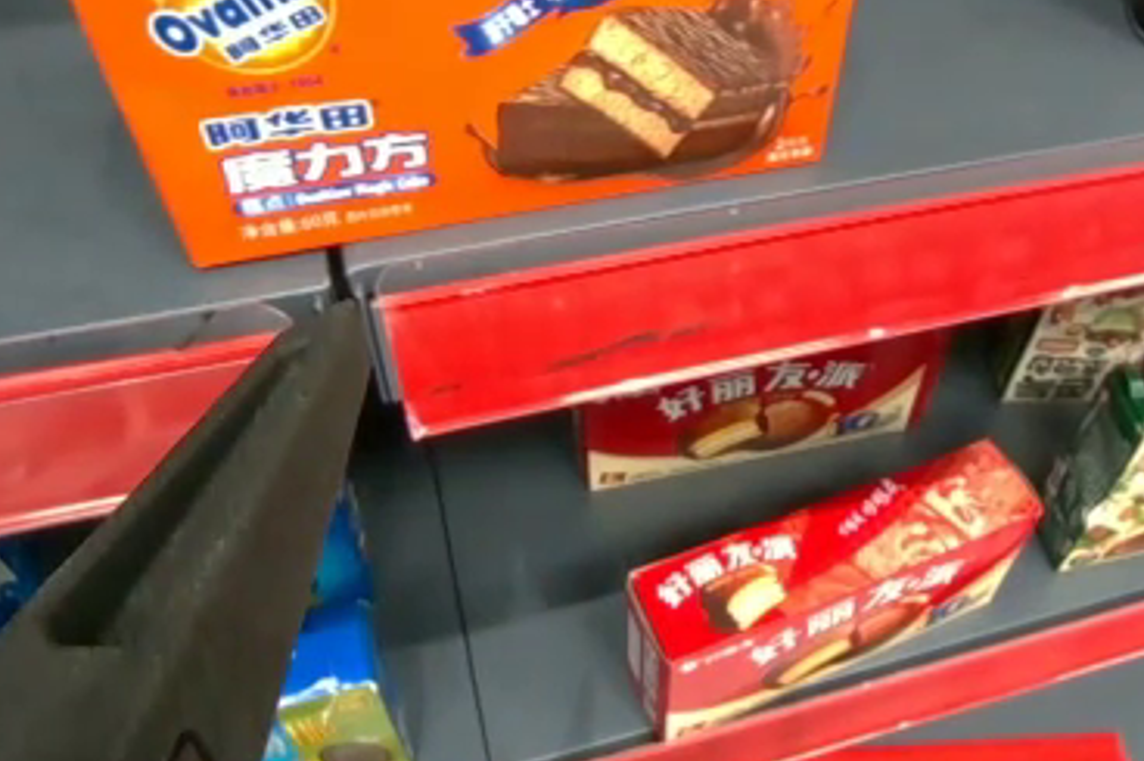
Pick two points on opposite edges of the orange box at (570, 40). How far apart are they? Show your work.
True size: about 18.0 cm
Opposite edges: (88, 40), (844, 40)
Size in the image = 844 - 88 = 756 px
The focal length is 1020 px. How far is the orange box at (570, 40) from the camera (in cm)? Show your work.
Depth = focal length * true size / size in the image = 1020 * 18.0 / 756 = 24.3 cm
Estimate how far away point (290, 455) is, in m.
0.097
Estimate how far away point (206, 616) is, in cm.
8.0
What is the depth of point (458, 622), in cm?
65.3
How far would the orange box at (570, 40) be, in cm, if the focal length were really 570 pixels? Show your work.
Depth = focal length * true size / size in the image = 570 * 18.0 / 756 = 13.6 cm
